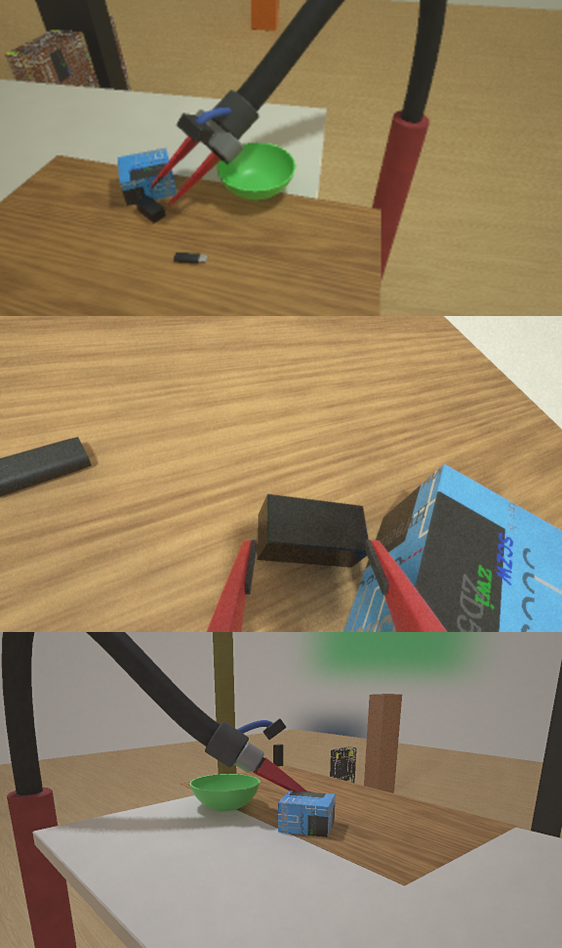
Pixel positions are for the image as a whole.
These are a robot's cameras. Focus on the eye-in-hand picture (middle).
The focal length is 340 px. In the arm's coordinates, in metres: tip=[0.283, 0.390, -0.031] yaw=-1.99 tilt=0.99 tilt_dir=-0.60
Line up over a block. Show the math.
Block: pixel (311, 532)
Spot straight below the gripper: (286, 572)
Error right in the picture ≈ 0.005 m
Error up in the picture ≈ 0.012 m
Picture right, in the arm's axes = (cos(yaw), sin(yaw)) = (cos(-1.99), sin(-1.99)) = (-0.407, -0.913)
Picture up, in the arm's axes = (-sin(yaw), cos(yaw)) = (0.913, -0.407)
Move = error right · picture right + error up · picture up = 0.005 · (-0.407, -0.913) + 0.012 · (0.913, -0.407) = (0.009, -0.009) m
New position = tip + move = (0.283, 0.390) + (0.009, -0.009) = (0.292, 0.381) m
Length of the move = √(0.009² + (-0.009)²) = 0.013 m
Lined up already (within 0.02 m)? 0.013 < 0.02, so yes
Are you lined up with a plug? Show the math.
Plug: pixel (41, 464)
Spot straight below the gripper: (286, 572)
Error right in the picture ≈ -0.118 m
Error up in the picture ≈ 0.036 m
Picture right, in the arm's axes = (cos(yaw), sin(yaw)) = (cos(-1.99), sin(-1.99)) = (-0.407, -0.913)
Picture up, in the arm's axes = (-sin(yaw), cos(yaw)) = (0.913, -0.407)
Move = error right · picture right + error up · picture up = -0.118 · (-0.407, -0.913) + 0.036 · (0.913, -0.407) = (0.081, 0.093) m
New position = tip + move = (0.283, 0.390) + (0.081, 0.093) = (0.364, 0.483) m
Length of the move = √(0.081² + 0.093²) = 0.123 m
Lined up (within 0.02 m)? 0.123 ≥ 0.02, so no
